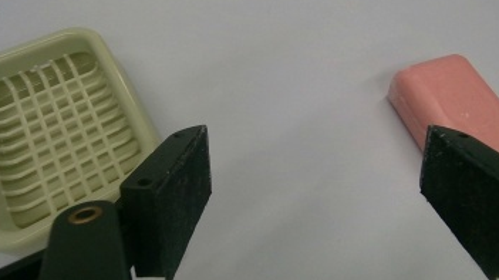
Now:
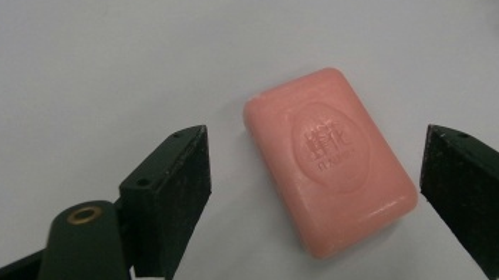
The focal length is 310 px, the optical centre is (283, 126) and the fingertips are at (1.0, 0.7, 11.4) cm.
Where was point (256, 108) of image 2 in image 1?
[409, 75]
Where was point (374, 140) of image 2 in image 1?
[495, 103]
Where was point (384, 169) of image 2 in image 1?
out of view
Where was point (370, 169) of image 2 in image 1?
[494, 121]
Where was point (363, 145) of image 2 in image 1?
[487, 105]
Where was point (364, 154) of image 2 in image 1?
[489, 111]
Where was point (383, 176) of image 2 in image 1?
out of view
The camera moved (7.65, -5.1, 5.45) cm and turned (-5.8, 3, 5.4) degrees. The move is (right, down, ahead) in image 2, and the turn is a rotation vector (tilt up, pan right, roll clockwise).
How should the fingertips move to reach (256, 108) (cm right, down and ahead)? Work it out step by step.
In image 1: (409, 75)
Lens distortion: small
Corrected for the turn = (409, 75) rotated by (5.8, -3, -5.4) degrees = (386, 32)
Shift in x = 386 - 256 = 130 px
Pixels from centre = 386 - 283 = 103 px
Depth = (focal length * move right - pixels from centre * move ahead) / shift = (310 * 7.65 - 103 * 5.45) / 130 = (2371.5 - 561.35) / 130 = 1810.15 / 130 = 13.9 cm
Right of the camera = (x - centre x) * depth / focal length = (256 - 283) * 13.9 / 310 = -1.2 cm
Down from the camera = (y - centre y) * depth / focal length = (108 - 126) * 13.9 / 310 = -0.8 cm
Offset = (right, down, depth) - fingertips = (-1.2, -0.8, 13.9) - (1.0, 0.7, 11.4) = (-2.2, -1.5, 2.5) cm
If I closed now, would that point be between the fingertips? no
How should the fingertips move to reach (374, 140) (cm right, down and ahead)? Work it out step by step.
In image 1: (495, 103)
Lens distortion: small
Corrected for the turn = (495, 103) rotated by (5.8, -3, -5.4) degrees = (471, 54)
Shift in x = 471 - 374 = 97 px
Pixels from centre = 471 - 283 = 188 px
Depth = (focal length * move right - pixels from centre * move ahead) / shift = (310 * 7.65 - 188 * 5.45) / 97 = (2371.5 - 1024.6) / 97 = 1346.9 / 97 = 13.9 cm
Right of the camera = (x - centre x) * depth / focal length = (374 - 283) * 13.9 / 310 = 4.1 cm
Down from the camera = (y - centre y) * depth / focal length = (140 - 126) * 13.9 / 310 = 0.6 cm
Offset = (right, down, depth) - fingertips = (4.1, 0.6, 13.9) - (1.0, 0.7, 11.4) = (3.1, -0.1, 2.5) cm
If I closed now, would that point be between the fingertips? no
